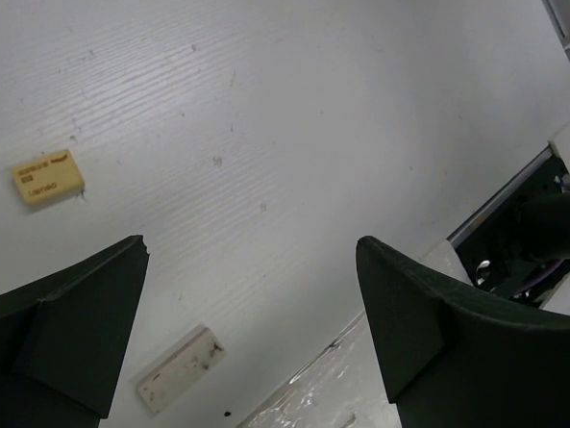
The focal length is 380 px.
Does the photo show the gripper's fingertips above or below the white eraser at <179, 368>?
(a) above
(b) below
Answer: a
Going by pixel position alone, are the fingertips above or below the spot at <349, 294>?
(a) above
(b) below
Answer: a
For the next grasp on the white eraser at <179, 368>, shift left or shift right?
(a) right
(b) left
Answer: b
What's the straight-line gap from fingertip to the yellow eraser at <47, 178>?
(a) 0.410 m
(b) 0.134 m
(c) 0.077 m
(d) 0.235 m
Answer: b
